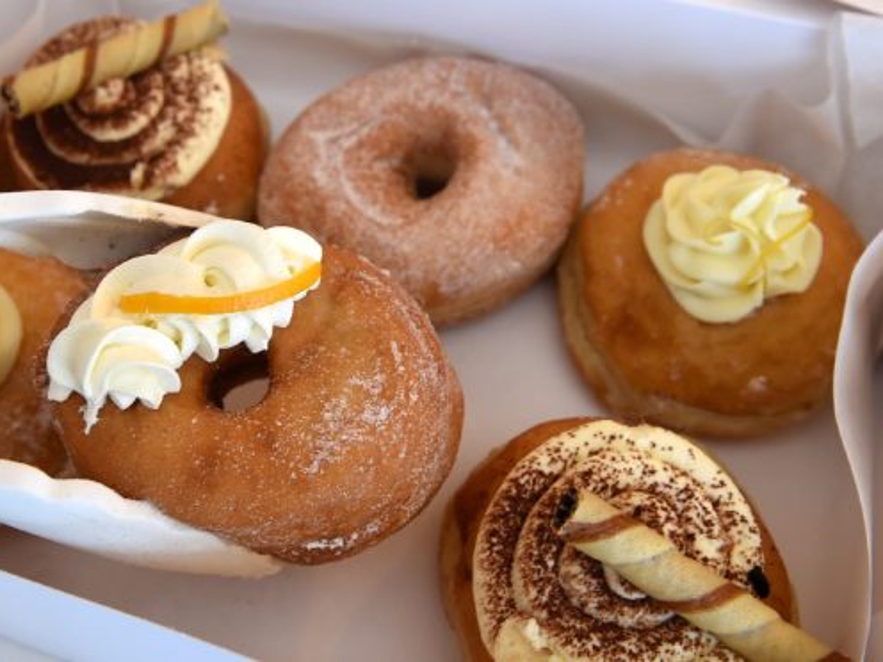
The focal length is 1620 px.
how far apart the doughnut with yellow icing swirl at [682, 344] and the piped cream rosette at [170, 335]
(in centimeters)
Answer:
~14.9 cm
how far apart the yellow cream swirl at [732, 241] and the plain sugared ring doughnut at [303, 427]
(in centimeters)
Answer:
~13.5 cm
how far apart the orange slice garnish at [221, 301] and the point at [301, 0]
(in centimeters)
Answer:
~17.2 cm
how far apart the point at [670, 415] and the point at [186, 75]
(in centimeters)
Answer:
~17.6 cm
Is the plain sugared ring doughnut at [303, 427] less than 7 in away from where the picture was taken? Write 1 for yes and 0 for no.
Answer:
0
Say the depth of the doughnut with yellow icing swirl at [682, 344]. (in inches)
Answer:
~17.6 in
